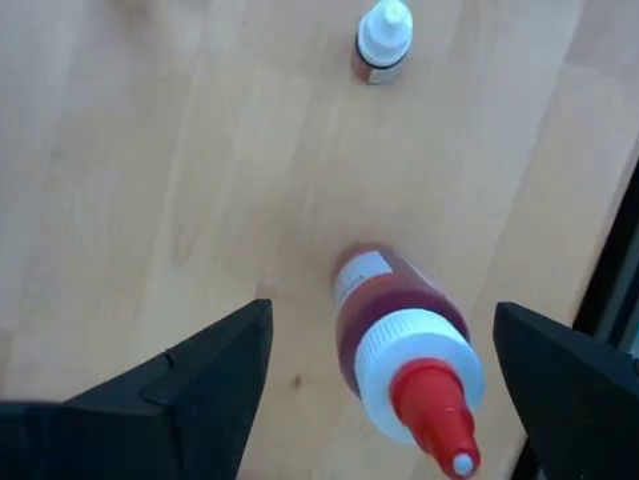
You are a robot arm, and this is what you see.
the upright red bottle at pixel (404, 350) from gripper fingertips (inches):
0.7
